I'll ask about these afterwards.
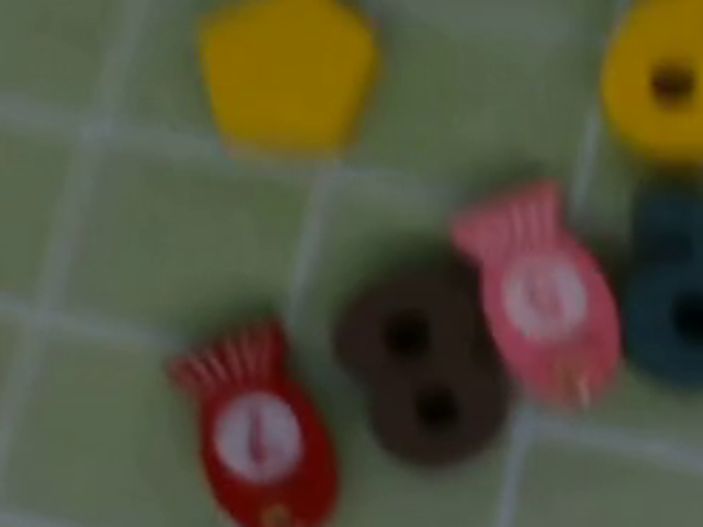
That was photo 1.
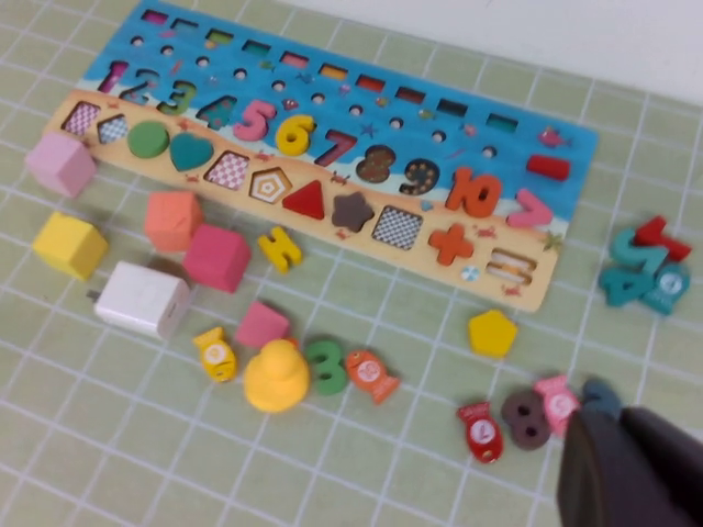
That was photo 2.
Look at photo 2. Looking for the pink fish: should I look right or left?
Right.

